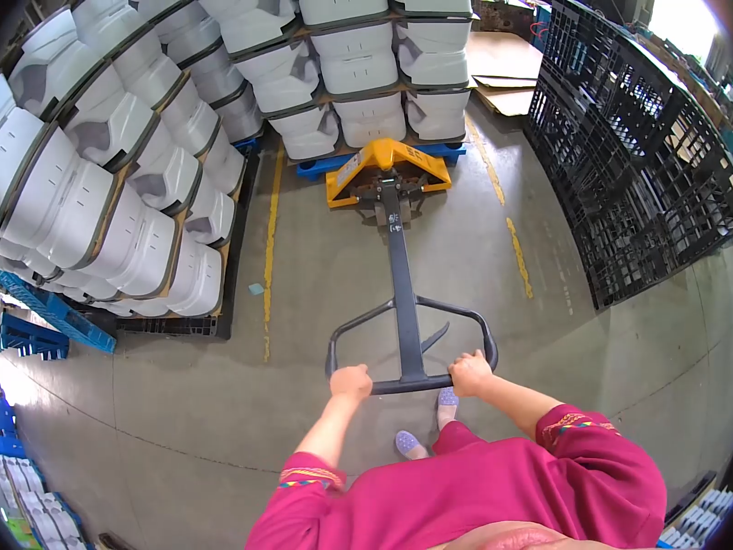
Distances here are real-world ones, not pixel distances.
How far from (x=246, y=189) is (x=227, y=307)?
2.525ft

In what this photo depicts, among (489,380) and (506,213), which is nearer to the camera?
(489,380)

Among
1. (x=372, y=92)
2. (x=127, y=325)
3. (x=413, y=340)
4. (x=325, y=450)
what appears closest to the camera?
(x=325, y=450)

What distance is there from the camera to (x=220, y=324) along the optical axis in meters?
1.325

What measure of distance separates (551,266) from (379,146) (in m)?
1.068

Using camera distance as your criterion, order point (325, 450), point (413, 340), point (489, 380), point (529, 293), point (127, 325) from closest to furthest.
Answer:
point (325, 450) < point (489, 380) < point (413, 340) < point (529, 293) < point (127, 325)

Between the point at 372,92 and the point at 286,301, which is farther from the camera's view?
the point at 286,301

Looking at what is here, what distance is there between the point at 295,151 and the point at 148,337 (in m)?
1.458

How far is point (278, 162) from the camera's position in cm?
176.6

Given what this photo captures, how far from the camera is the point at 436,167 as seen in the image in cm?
135.9

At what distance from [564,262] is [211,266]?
1861 mm

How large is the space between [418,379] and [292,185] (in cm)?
145.4

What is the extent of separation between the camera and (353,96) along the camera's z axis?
1.150 metres

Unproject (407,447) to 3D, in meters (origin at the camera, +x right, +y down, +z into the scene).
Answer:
(0.176, 0.735, 1.036)

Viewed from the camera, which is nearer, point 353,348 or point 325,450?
point 325,450

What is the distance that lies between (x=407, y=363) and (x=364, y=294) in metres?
0.776

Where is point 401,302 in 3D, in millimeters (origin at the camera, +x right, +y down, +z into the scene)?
(89, 69, 702)

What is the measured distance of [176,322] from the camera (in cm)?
141.0

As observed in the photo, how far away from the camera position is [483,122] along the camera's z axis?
5.467ft

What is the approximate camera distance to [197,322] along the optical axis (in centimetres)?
141.4

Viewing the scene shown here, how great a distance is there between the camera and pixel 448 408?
1066 mm

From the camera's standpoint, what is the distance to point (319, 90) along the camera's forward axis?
45.59 inches

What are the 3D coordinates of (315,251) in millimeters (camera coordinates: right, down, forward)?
(-269, -127, 1485)
